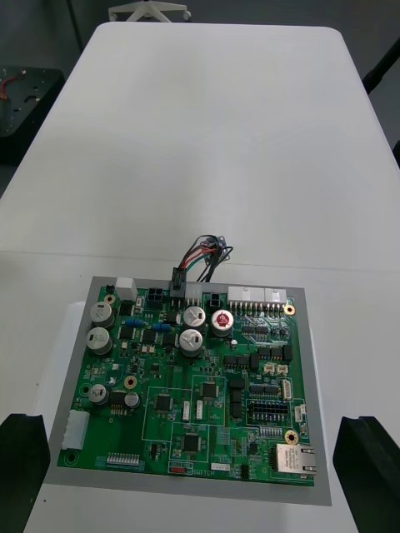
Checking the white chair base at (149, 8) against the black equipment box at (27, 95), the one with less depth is the black equipment box.
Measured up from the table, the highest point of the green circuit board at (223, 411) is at 14.8 centimeters.
